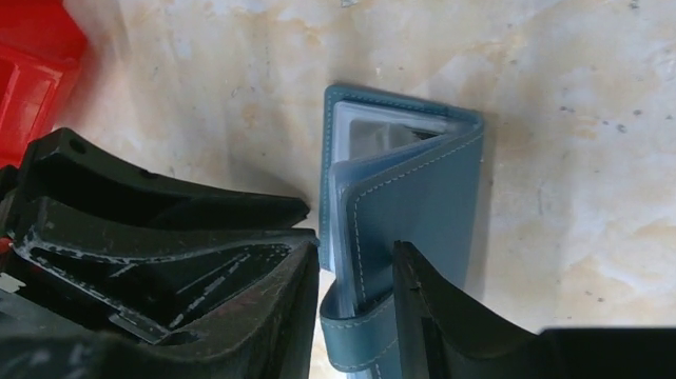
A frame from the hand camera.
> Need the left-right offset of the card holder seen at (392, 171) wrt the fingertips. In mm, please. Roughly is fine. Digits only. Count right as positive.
12
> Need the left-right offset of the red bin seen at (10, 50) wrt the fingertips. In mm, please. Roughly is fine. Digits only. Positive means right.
-188
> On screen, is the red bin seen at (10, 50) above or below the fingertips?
above
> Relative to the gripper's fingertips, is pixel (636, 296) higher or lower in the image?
lower
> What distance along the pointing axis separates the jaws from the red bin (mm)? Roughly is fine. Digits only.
131
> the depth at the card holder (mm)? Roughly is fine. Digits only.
149
